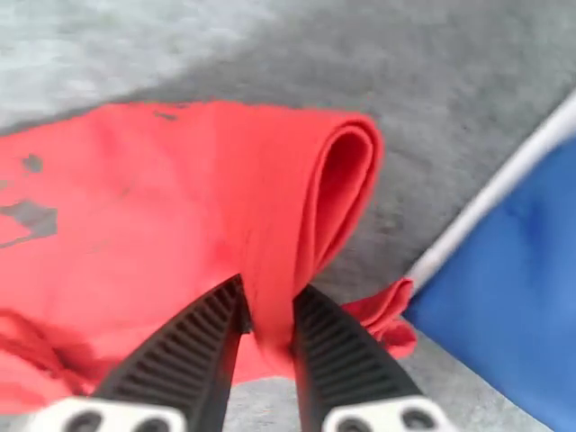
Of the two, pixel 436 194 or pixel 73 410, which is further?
pixel 436 194

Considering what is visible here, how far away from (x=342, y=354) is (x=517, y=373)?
0.379 feet

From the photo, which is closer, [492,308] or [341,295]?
[492,308]

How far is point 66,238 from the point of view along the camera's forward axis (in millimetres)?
176

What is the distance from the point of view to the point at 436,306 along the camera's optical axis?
18.1 centimetres

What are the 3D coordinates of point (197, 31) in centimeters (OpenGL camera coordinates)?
(-3.9, 7.4, -16.2)

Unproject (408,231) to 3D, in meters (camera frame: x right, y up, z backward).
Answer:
(0.053, -0.007, -0.193)

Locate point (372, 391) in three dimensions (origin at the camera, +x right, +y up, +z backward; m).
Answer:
(0.015, -0.036, -0.084)

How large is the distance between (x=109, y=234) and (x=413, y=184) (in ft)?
0.445

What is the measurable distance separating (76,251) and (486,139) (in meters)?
0.184

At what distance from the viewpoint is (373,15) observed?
0.158 meters

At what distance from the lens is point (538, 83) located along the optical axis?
0.546 ft

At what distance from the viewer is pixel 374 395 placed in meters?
0.082

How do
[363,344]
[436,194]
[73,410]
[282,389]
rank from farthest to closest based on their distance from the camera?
[282,389] > [436,194] > [363,344] > [73,410]

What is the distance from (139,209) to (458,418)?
0.687 feet

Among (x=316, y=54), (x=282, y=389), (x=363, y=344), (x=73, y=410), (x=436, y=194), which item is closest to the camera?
(x=73, y=410)

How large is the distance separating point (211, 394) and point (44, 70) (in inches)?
6.12

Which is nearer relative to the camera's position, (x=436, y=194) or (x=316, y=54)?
(x=316, y=54)

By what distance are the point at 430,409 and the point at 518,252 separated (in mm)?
117

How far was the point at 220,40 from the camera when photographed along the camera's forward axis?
0.163 metres

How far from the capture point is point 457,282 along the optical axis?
17.8cm

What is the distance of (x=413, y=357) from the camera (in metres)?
0.220

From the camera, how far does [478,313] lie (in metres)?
0.173
